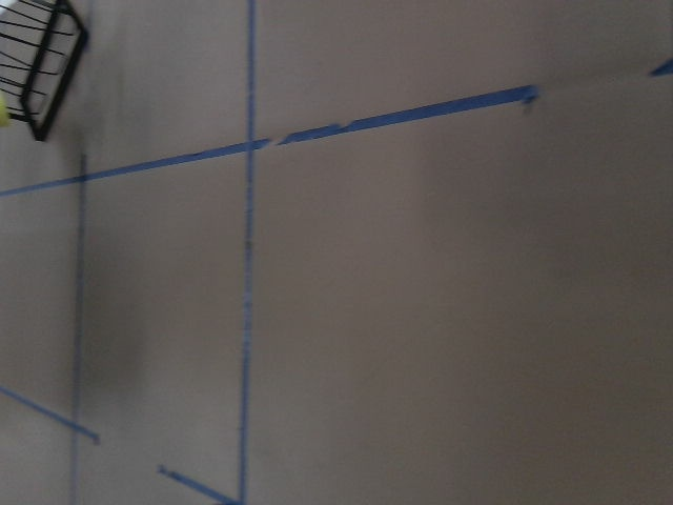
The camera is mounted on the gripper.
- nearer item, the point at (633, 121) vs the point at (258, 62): the point at (633, 121)
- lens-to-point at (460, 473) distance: 38 cm
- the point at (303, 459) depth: 48 cm
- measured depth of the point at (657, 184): 31 cm
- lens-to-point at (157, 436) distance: 64 cm
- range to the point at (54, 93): 85 cm
